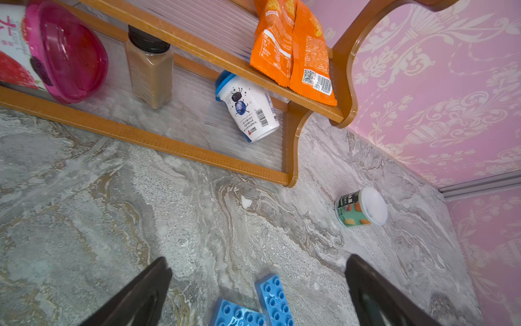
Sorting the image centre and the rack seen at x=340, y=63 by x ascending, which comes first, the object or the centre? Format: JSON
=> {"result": "the centre"}
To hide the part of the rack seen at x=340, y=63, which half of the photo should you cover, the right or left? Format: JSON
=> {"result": "right"}
